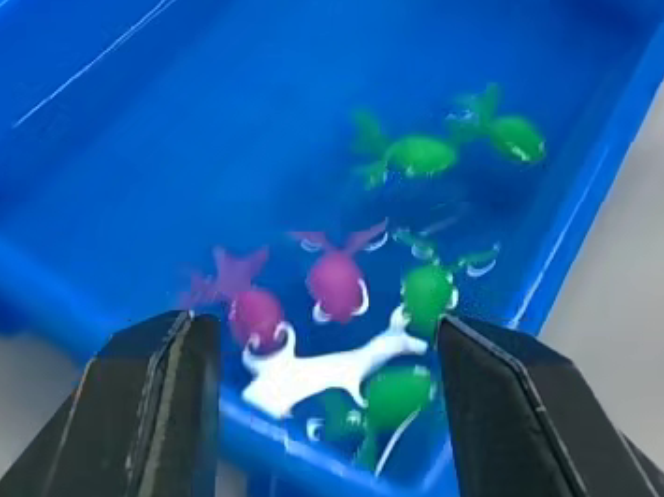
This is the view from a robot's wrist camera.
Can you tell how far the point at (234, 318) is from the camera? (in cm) 22.8 centimeters
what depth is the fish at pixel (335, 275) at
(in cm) 23.3 centimeters
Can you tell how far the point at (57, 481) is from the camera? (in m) 0.060 meters
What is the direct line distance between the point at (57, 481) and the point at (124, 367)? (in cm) 1.4 centimeters
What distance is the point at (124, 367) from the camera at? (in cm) 7.2 centimeters
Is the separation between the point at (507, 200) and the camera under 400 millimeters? yep
